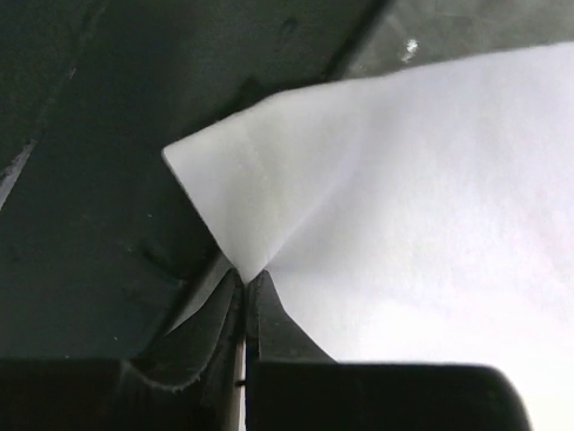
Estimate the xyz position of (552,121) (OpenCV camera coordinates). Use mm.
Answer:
(86, -30, 154)

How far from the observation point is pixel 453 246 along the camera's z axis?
0.161 metres

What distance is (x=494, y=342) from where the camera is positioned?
17.6cm

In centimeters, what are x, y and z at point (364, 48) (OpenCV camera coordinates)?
(2.3, -5.0, 14.1)

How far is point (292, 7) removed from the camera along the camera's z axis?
134 mm

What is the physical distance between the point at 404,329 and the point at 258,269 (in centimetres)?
5.9

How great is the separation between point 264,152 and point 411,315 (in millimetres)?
80

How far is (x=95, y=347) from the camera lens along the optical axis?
15.9cm

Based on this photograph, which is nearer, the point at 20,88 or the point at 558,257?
the point at 20,88

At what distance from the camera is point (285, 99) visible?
0.142 m

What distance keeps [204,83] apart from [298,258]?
6.4cm

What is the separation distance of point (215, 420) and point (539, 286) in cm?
15.2

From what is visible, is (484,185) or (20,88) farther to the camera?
(484,185)

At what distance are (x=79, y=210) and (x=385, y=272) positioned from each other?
0.340 ft

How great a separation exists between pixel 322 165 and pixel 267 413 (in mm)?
123

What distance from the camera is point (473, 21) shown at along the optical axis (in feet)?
0.470

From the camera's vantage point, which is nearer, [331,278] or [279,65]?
[279,65]

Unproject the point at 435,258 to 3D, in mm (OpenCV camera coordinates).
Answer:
(51, 15, 162)

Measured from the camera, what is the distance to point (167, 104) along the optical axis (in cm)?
13.8

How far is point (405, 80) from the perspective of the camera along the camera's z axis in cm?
14.6

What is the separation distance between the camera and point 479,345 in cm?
17.6
